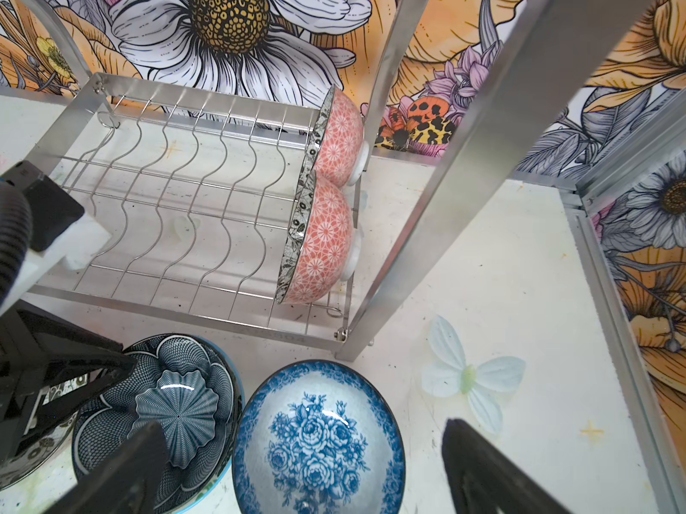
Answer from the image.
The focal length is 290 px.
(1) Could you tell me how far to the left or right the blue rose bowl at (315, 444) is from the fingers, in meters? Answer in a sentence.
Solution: With respect to the gripper tips, the lateral displacement of the blue rose bowl at (315, 444) is 0.012 meters to the right.
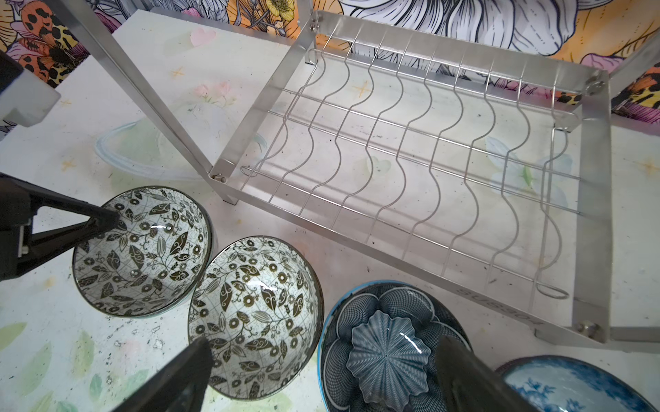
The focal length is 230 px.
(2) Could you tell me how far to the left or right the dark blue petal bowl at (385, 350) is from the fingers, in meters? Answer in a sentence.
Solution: With respect to the gripper tips, the lateral displacement of the dark blue petal bowl at (385, 350) is 0.060 meters to the right.
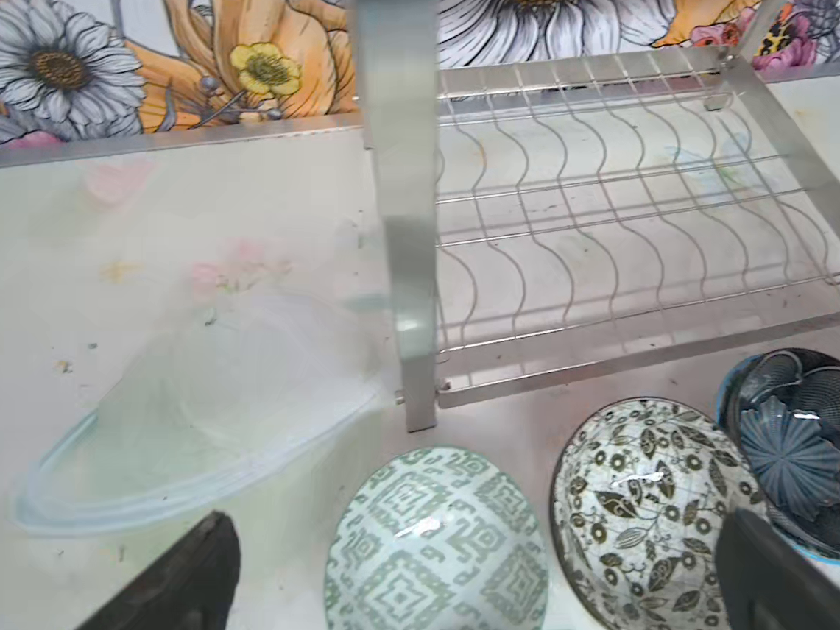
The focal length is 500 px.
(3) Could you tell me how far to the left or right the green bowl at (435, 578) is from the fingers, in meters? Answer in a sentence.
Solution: With respect to the gripper tips, the lateral displacement of the green bowl at (435, 578) is 0.026 meters to the left.
